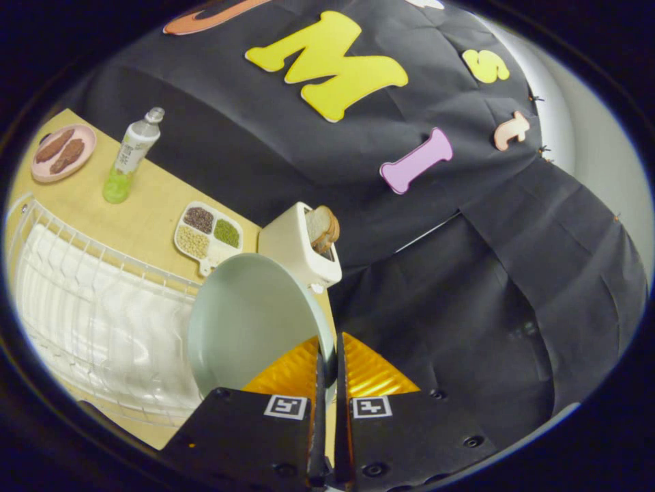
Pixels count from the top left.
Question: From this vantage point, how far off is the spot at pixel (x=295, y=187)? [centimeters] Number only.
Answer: 65.9

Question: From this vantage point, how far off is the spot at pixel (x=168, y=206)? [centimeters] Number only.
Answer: 43.5

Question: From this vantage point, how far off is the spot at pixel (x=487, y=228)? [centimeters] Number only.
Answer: 76.4

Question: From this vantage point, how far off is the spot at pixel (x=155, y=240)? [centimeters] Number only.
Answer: 35.5

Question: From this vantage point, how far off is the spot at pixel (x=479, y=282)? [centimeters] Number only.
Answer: 69.4

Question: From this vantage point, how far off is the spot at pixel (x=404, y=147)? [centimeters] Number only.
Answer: 61.3

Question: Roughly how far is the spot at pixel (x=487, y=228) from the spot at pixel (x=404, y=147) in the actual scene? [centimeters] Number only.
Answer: 54.4

